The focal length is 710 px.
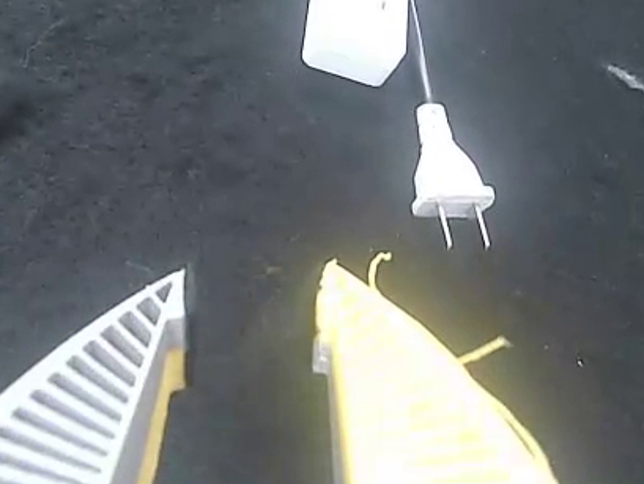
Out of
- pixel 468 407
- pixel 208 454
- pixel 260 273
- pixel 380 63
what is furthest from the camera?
pixel 380 63

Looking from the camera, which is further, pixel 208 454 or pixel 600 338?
pixel 600 338

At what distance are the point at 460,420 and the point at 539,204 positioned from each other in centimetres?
16.7

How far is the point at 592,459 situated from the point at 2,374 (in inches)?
6.51

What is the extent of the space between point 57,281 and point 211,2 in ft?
0.361

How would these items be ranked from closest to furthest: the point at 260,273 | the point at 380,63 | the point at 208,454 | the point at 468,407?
the point at 468,407 → the point at 208,454 → the point at 260,273 → the point at 380,63

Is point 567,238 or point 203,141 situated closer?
point 203,141

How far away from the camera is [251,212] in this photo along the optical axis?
21.3 centimetres

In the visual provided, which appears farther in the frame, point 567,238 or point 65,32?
point 567,238

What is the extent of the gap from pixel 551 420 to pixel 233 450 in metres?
0.095

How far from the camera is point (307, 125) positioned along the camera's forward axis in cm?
23.2

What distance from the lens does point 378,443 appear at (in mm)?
94

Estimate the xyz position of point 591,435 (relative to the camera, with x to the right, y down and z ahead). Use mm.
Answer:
(79, 56, 223)

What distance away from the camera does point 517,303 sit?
0.762 ft

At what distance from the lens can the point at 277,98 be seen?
23.1cm

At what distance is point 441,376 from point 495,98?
0.585ft

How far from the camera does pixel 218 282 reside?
201mm

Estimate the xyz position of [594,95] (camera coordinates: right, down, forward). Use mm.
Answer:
(104, -56, 281)

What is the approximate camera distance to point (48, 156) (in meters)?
0.197

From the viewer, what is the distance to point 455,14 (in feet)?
0.897

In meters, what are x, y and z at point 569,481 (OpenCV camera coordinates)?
(0.069, 0.067, 0.215)

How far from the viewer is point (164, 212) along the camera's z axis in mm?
203

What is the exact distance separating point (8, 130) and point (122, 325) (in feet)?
0.352
